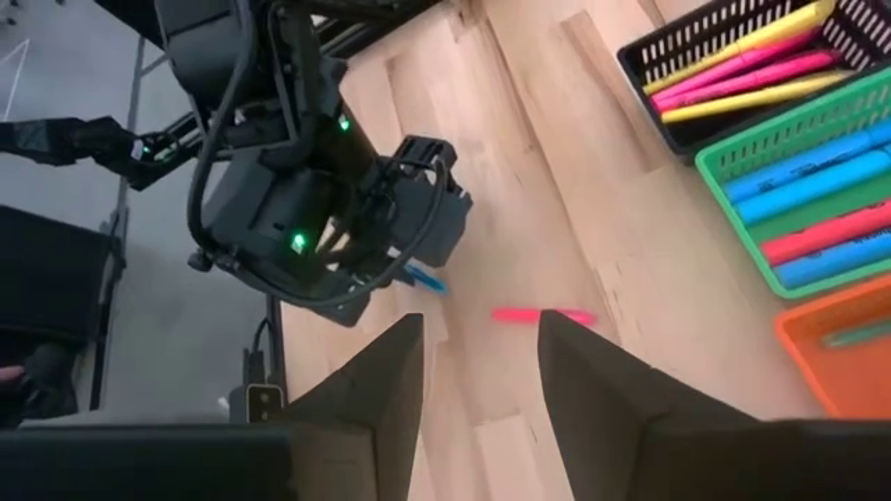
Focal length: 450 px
- sideways and up-down end effector shift to the blue marker at [840, 150]: 267 millimeters to the right and 13 millimeters up
- finger-to-orange bin at [845, 370] gap: 308 millimeters
- lateral correction for the green marker at [861, 334]: Right
- horizontal and vertical TCP correction for the yellow marker at [766, 36]: 241 millimeters to the right and 91 millimeters up
- the green marker at [861, 334] vert. offset from the gripper's centerline, wrist cam: 92 millimeters down
- the yellow marker at [766, 36] ahead of fingertips along the gripper's axis: 288 millimeters
- TCP advance needed to reach the green marker at [861, 334]: 152 millimeters
